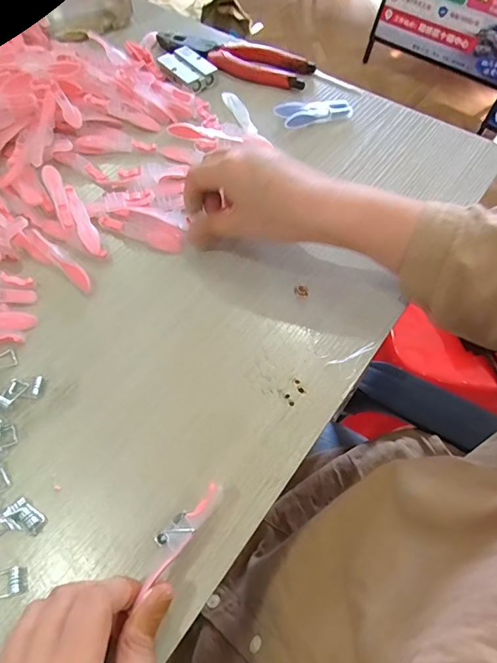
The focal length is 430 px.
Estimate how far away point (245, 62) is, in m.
0.487
